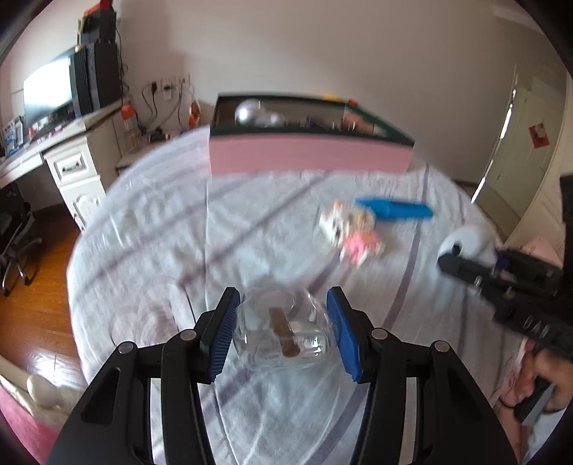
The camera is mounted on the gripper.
pixel 264,204 range from camera - 8.1 inches
distant one of pixel 326,112, pixel 207,417 - pixel 326,112
extra camera distance pixel 258,52 compared to pixel 365,133 - 26.8 inches
distance from pixel 326,112 to pixel 258,52 - 36.8 inches
